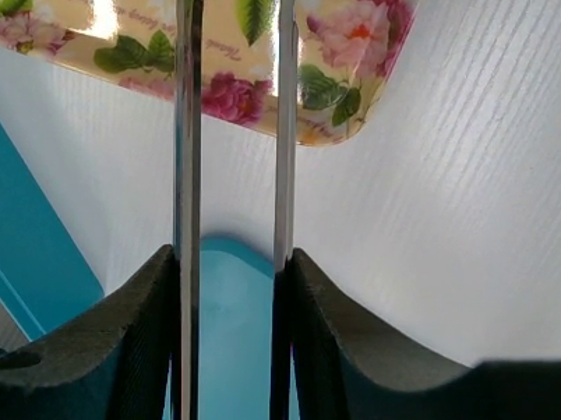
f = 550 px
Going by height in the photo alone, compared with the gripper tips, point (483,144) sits higher.
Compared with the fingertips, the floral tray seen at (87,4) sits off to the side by 6.3 centimetres to the left.
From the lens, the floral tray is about 22.8 centimetres away.
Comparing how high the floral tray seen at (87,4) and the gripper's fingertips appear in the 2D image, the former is higher.
